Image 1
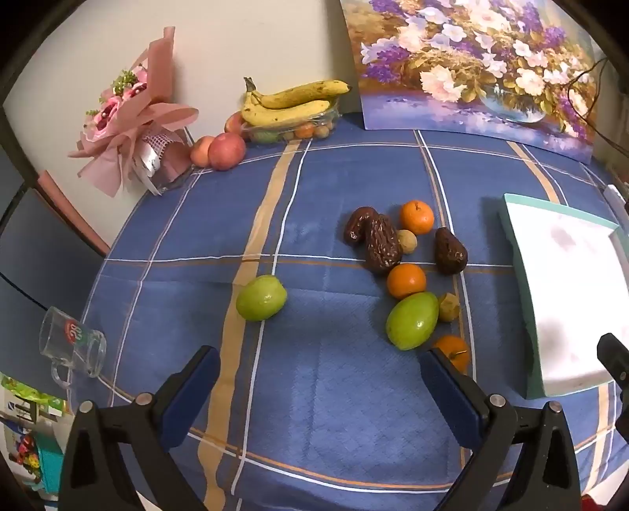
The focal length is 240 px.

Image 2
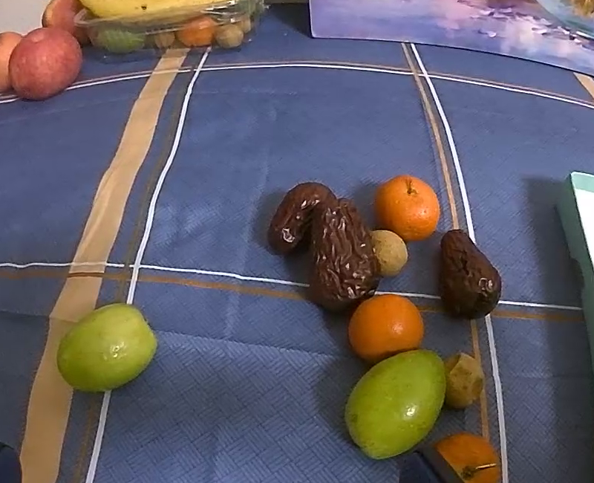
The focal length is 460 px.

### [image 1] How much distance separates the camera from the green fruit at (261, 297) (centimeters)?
21.3 cm

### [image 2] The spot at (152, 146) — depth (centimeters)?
32.2 cm

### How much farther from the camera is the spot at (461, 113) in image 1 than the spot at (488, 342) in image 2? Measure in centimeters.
8.1 cm

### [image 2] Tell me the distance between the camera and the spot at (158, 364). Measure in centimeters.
21.7 cm

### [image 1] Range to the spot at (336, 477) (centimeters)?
14.7 cm

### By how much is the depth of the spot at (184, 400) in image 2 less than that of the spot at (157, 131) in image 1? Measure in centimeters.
9.3 cm

